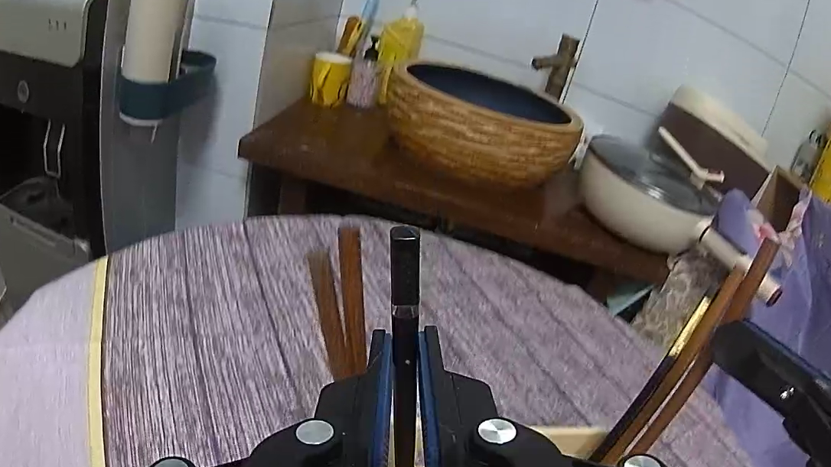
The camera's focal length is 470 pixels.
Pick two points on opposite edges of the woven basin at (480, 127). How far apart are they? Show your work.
Actual span ≈ 33.6 cm
Edges: (388, 95), (568, 160)
Span in pixels = √((568 - 388)² + (160 - 95)²) = 191 px
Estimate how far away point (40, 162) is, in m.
0.618
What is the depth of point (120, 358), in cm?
32.2
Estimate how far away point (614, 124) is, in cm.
108.2
